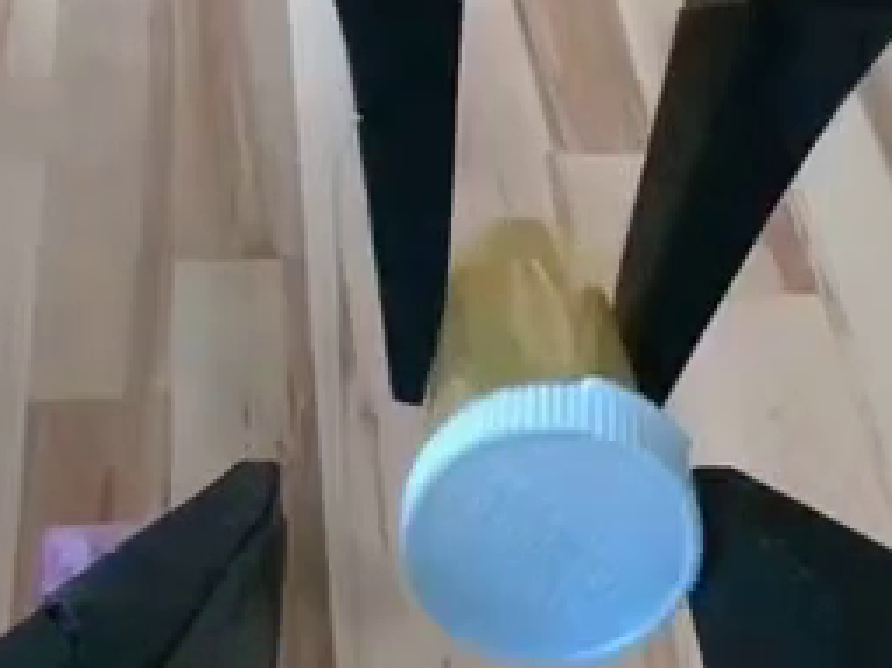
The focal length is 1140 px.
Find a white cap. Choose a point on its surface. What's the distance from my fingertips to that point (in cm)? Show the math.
Where the fingertips would meet: at (508, 522), depth ≈ 11.0 cm
White cap: at (554, 540), depth ≈ 9.9 cm
Forward = object depth - fingertip depth = 9.9 - 11.0 = -1.1 cm
Right of the fingertips ≈ 0.3 cm
Down from the fingertips ≈ 0.0 cm
Distance = √(forward² + right² + down²) = √((-1.1)² + 0.3² + 0.0²) = 1.1 cm
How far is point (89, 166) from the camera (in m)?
0.392
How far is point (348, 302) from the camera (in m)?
0.375
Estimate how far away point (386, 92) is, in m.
0.119
